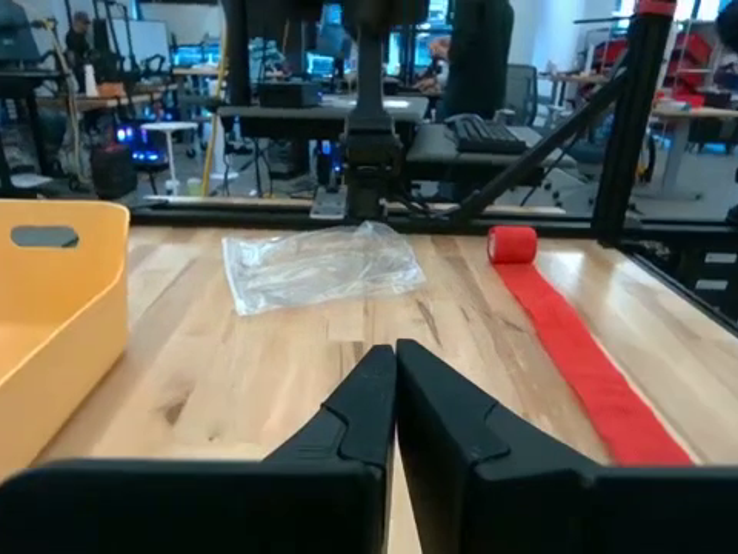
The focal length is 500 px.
Tell me which of the small roll at pixel x=511, y=243 and the point at x=329, y=419 is more distant from the lens.
The small roll at pixel x=511, y=243.

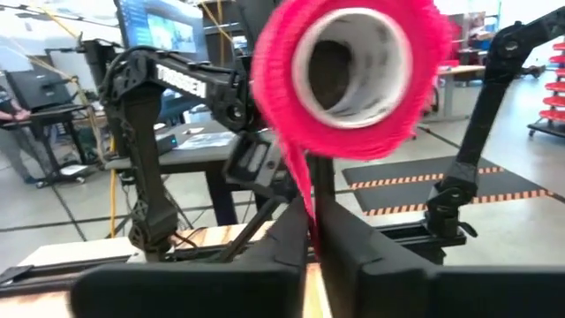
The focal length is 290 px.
Tell me which of the red bandage roll at pixel x=348, y=71 and the point at x=82, y=162 is more distant from the lens.
The point at x=82, y=162.

